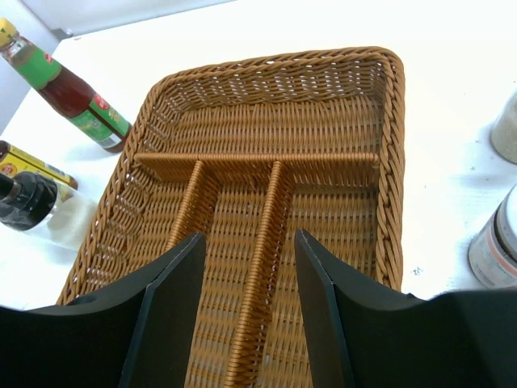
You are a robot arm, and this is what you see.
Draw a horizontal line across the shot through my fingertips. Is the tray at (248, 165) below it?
No.
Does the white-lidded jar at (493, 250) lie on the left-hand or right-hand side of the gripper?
With respect to the fingers, the white-lidded jar at (493, 250) is located on the right.
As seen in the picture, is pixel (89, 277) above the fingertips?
No.
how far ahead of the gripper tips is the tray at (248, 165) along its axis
Along the gripper's pointing direction, the tray at (248, 165) lies ahead of the fingertips by 0.137 metres.
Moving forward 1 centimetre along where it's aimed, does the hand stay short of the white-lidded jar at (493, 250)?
yes
